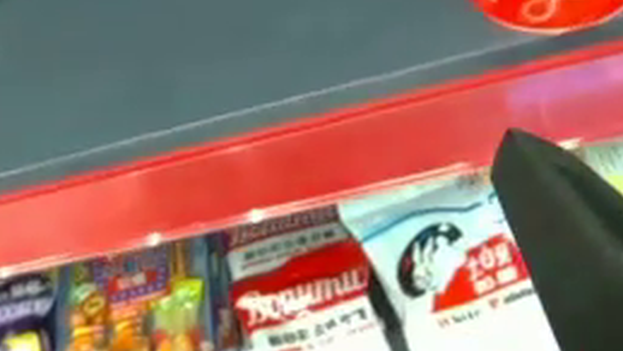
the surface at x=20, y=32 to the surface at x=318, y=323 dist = 38.3 centimeters
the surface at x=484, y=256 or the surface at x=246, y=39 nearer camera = the surface at x=246, y=39
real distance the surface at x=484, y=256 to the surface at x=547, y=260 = 59.2 centimeters
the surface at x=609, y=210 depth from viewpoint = 11.3 centimeters
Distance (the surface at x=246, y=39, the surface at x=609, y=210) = 27.0 centimeters
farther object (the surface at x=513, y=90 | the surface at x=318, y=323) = the surface at x=318, y=323
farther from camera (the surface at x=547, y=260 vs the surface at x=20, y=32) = the surface at x=20, y=32
